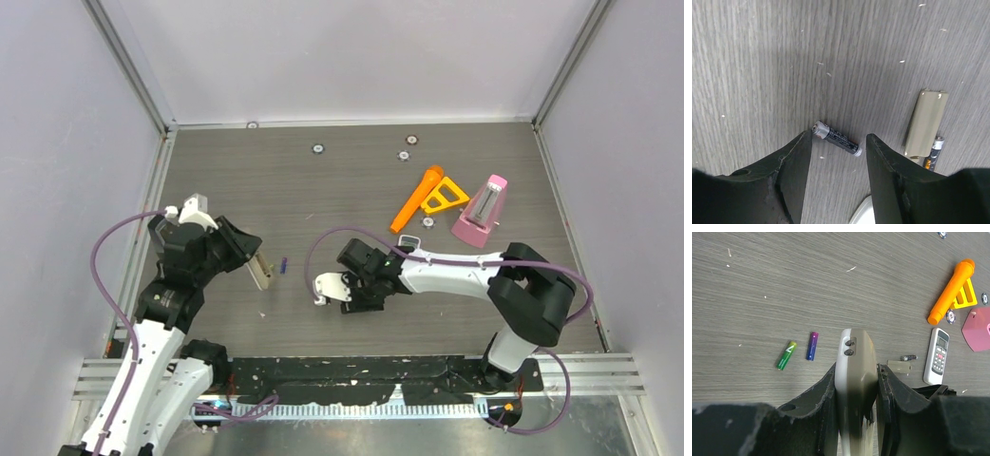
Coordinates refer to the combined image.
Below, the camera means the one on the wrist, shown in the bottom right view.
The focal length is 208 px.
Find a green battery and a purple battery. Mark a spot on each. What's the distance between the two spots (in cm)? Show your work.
Green battery: pixel (786, 355), depth ≈ 29.0 cm
Purple battery: pixel (812, 345), depth ≈ 31.4 cm
Difference across the image ≈ 3.3 cm
Depth difference = 31.4 − 29.0 = 2.4 cm
Distance = √(difference across the image² + depth difference²) = √(3.3² + 2.4²) = 4.1 cm
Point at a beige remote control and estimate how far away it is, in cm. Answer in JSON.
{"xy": [855, 352], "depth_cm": 11.0}
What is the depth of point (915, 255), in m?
0.486
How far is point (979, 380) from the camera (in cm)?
62.8
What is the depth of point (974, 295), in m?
0.613
